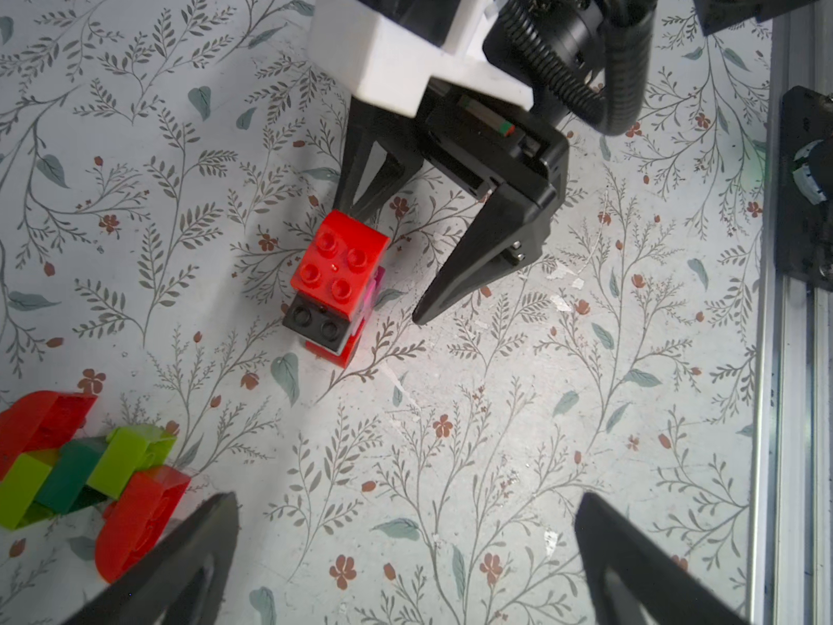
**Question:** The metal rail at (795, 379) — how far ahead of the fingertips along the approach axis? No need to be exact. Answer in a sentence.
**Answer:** Along the gripper's pointing direction, the metal rail at (795, 379) lies ahead of the fingertips by 17 cm.

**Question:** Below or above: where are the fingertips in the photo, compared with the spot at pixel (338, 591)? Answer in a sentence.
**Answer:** In the photo, the fingertips are above the spot at pixel (338, 591).

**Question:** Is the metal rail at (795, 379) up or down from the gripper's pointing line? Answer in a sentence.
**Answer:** To aim directly at the metal rail at (795, 379), the end effector must shift, in its own frame, down.

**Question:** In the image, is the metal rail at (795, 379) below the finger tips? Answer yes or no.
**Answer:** No.

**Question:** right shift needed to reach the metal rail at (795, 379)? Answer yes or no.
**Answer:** Yes.

